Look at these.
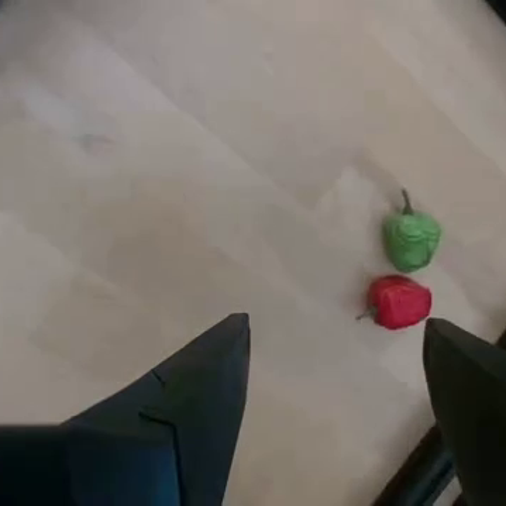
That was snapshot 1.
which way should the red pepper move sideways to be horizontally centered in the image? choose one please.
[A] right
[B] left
[B]
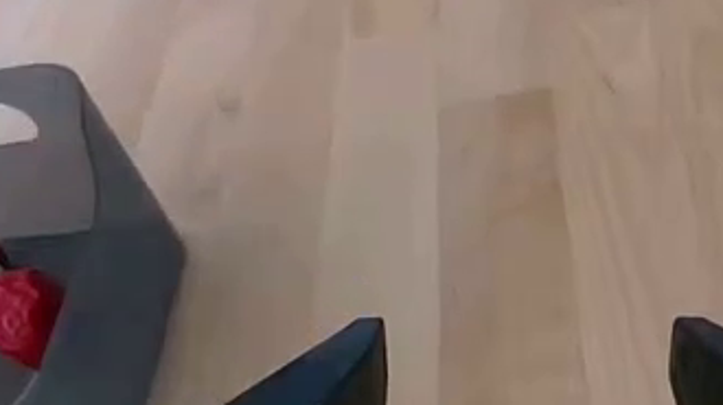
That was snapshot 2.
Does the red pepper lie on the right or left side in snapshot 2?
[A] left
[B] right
[A]
